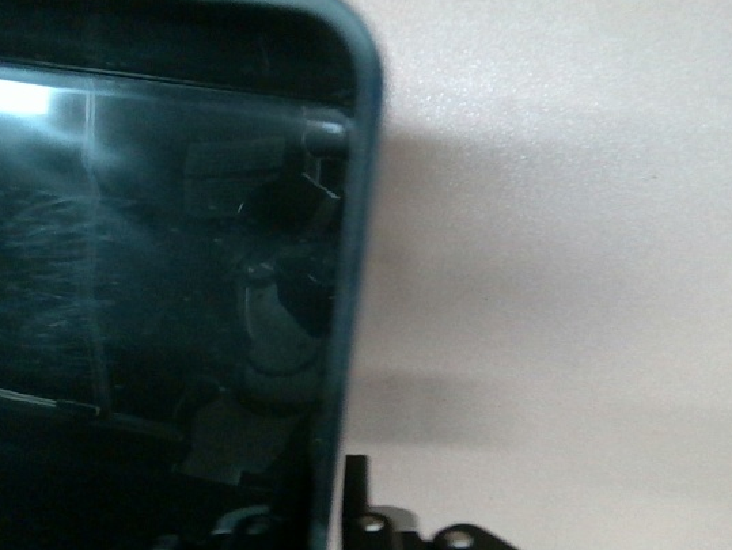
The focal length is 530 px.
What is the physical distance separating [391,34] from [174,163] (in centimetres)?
8.7

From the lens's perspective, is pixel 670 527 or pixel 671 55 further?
pixel 670 527

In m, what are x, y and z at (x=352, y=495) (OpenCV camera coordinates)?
(-0.003, 0.056, 0.132)

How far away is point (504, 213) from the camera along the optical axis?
0.184m

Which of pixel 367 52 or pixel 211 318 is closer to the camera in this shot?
pixel 367 52

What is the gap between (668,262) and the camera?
0.611 ft

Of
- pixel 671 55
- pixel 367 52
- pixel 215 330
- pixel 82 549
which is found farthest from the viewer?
pixel 82 549

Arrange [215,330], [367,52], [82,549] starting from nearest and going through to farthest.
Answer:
[367,52] < [215,330] < [82,549]

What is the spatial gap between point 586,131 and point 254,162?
0.372 feet

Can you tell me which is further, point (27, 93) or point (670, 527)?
point (670, 527)

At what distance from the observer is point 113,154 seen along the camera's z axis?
187 mm

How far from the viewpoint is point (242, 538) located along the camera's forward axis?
11.2 centimetres

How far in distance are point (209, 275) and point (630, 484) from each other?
0.609 ft

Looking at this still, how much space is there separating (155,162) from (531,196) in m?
0.133

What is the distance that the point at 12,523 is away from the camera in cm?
22.5

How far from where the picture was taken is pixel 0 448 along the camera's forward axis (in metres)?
0.219

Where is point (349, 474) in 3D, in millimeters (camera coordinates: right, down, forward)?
(-4, 55, 143)

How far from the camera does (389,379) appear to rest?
0.201 meters

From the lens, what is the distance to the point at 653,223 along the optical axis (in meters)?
0.184

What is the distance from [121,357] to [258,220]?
8.0cm

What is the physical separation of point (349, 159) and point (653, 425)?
6.06 inches

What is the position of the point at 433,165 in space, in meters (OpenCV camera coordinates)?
(0.023, -0.038, 0.183)

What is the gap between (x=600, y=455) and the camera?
20.5 cm
